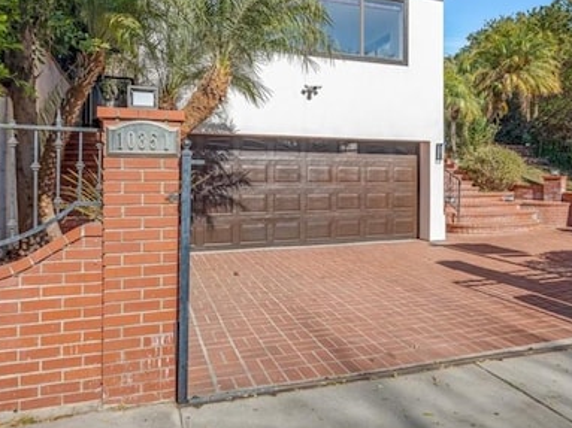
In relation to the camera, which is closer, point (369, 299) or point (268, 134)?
point (369, 299)

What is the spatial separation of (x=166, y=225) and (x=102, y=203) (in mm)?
451

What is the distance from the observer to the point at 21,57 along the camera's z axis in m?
5.36

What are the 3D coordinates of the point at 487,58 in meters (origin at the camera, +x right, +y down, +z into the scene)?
(8.00, -6.17, 16.99)

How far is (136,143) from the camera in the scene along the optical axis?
3.10 m

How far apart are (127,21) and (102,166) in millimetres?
3798

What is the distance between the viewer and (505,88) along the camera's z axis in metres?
16.1

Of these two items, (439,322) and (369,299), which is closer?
(439,322)

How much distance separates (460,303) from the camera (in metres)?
5.58

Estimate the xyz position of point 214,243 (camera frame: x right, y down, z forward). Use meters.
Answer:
(-1.41, 0.57, 9.14)

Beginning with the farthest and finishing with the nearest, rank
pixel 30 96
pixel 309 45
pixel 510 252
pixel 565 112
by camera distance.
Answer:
pixel 565 112 → pixel 510 252 → pixel 309 45 → pixel 30 96

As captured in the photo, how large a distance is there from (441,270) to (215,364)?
471 centimetres

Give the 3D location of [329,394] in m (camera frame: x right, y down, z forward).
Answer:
(0.33, 1.32, 3.42)

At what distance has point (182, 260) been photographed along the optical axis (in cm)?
327

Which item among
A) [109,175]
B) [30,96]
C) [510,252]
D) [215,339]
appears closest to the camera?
[109,175]

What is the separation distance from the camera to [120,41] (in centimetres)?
630

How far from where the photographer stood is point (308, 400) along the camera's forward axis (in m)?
3.34

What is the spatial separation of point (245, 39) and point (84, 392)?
5123 mm

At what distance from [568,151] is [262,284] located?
53.7ft

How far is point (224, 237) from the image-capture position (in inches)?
362

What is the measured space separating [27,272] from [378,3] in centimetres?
900

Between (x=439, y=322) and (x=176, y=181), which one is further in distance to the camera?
(x=439, y=322)

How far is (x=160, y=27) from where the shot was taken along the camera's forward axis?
674 centimetres
